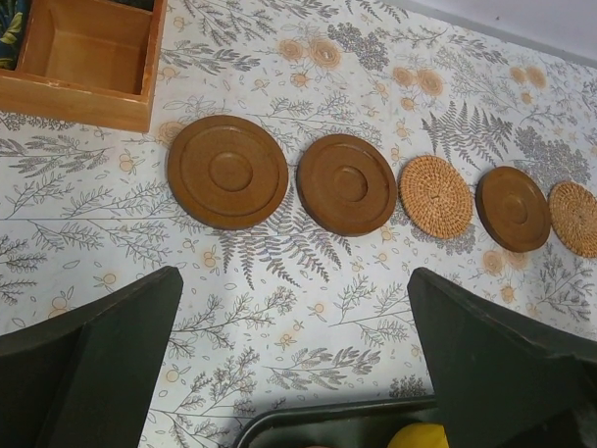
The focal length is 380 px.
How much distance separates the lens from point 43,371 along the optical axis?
0.07 metres

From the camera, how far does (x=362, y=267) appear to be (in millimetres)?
374

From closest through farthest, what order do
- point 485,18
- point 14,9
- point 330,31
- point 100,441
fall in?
point 100,441 → point 14,9 → point 330,31 → point 485,18

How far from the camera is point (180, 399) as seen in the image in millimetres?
287

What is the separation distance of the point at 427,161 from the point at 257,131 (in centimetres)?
20.1

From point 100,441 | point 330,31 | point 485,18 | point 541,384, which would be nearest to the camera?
point 541,384

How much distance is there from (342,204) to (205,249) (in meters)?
0.14

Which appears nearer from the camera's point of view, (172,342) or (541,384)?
(541,384)

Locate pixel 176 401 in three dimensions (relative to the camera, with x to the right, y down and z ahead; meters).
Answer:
(-0.092, 0.134, 0.286)

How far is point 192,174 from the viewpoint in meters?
0.33

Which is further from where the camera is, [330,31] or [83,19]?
[330,31]

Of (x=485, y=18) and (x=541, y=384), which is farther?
(x=485, y=18)

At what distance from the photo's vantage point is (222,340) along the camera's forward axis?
31.0 cm

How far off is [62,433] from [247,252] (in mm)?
262

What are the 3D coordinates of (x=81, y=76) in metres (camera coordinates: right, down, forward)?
(-0.190, -0.129, 0.334)

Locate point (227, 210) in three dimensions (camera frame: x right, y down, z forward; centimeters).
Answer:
(-6.2, -1.2, 33.5)

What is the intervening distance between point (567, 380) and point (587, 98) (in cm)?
72.3

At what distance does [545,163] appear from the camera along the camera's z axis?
518 mm

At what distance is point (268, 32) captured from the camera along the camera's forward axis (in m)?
0.42

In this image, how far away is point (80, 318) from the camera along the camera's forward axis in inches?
3.68

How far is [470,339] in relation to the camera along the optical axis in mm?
98

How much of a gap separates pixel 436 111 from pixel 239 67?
24.7 cm

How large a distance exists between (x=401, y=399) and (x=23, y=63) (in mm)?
395
